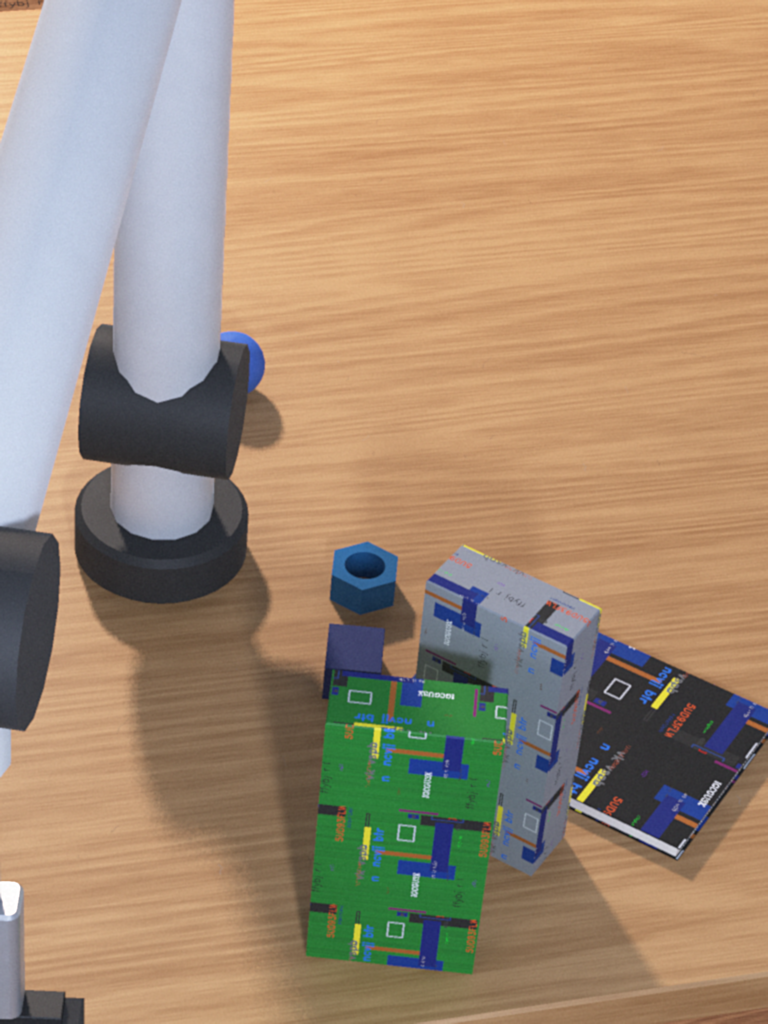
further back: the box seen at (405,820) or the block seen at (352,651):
the block
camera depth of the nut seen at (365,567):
6 ft
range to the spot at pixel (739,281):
7 ft
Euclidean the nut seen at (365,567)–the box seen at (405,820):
1 ft
